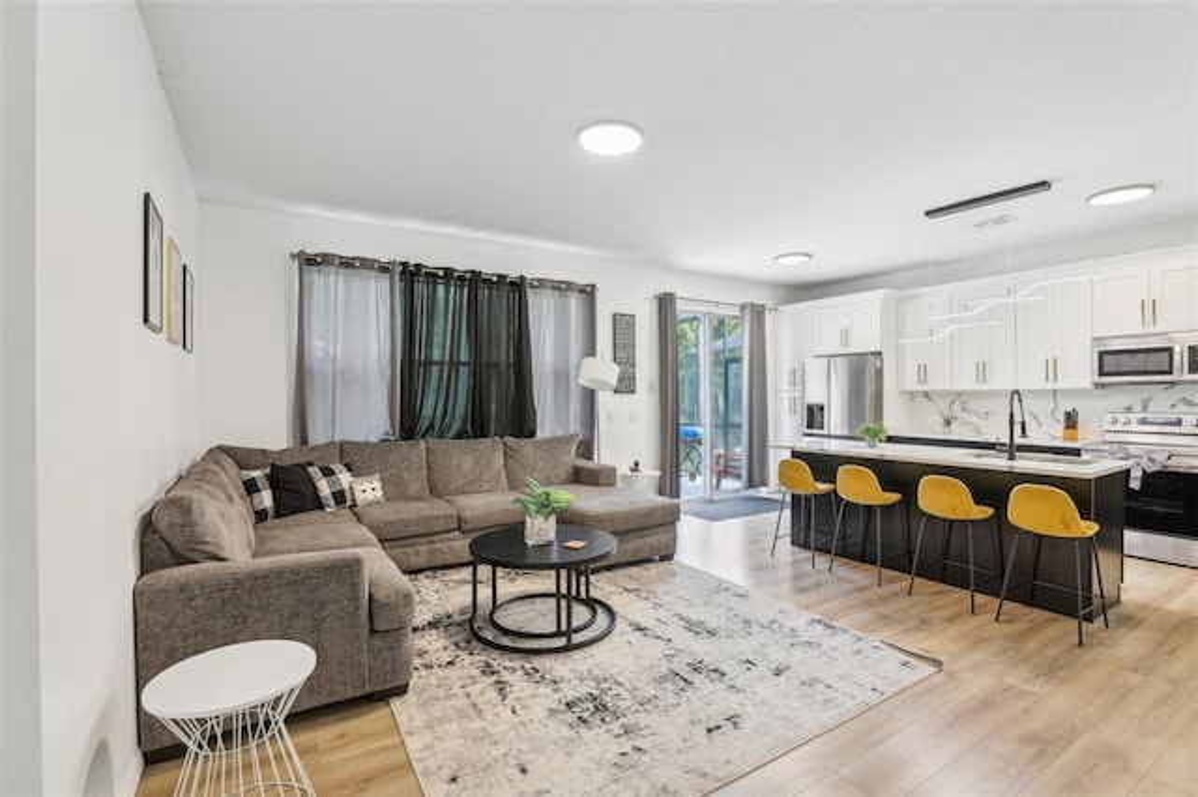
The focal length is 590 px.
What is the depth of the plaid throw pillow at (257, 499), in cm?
384.6
